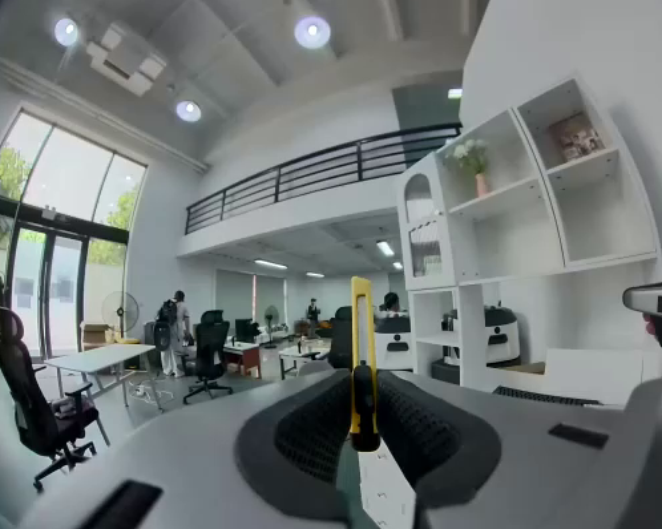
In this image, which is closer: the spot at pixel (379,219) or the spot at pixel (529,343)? The spot at pixel (529,343) sits closer.
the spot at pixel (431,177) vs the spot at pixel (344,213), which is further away I'd go with the spot at pixel (344,213).
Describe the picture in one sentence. A wide-angle view of a bright, high-ceilinged office with desks, chairs, white shelving and a railed upper level, with a dark gripper holding a slim yellow tool in the foreground.
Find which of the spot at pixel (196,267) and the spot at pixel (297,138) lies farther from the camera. The spot at pixel (196,267) is more distant.
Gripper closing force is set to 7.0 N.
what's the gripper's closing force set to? The gripper's closing force is set to 7.0 N.
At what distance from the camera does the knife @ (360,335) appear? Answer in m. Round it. Around 0.1 m.
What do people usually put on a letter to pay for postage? A stamp
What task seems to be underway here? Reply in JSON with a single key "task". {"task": "holding a slim yellow tool in the gripper above a desk"}
